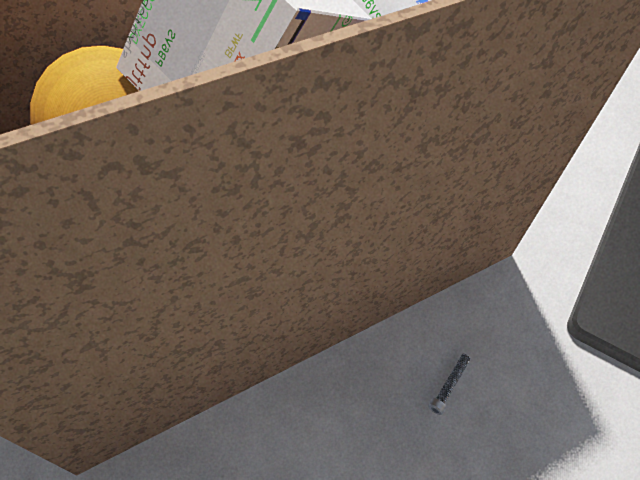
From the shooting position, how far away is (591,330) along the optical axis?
0.323m

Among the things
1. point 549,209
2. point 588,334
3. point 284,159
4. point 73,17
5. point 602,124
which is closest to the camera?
point 284,159

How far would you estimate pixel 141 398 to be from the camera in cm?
24.9

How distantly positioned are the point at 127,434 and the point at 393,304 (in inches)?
6.49

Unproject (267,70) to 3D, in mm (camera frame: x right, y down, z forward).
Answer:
(-14, -44, 136)

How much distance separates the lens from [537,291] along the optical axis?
1.152 ft

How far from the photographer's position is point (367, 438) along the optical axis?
29.6 centimetres

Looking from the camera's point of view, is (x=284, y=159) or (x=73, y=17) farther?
(x=73, y=17)

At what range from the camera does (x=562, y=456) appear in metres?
0.293

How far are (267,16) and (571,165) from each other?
30.5 cm

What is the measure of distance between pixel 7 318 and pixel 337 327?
0.181 metres

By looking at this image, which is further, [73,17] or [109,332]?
[73,17]

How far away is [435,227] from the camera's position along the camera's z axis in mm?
266

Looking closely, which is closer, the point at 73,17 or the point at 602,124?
the point at 73,17

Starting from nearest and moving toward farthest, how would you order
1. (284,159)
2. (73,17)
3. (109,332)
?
1. (284,159)
2. (109,332)
3. (73,17)

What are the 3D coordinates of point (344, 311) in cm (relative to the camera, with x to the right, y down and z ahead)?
(1.4, 4.0, 29.2)

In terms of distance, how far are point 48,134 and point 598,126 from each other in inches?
17.34

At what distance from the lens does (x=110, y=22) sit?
0.308 metres

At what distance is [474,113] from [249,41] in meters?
0.093

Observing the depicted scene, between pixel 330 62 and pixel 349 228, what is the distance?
3.52 inches

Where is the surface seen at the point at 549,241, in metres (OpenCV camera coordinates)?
(0.163, 0.001, 0.374)

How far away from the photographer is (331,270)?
0.244 meters

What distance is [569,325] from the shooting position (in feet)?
1.088
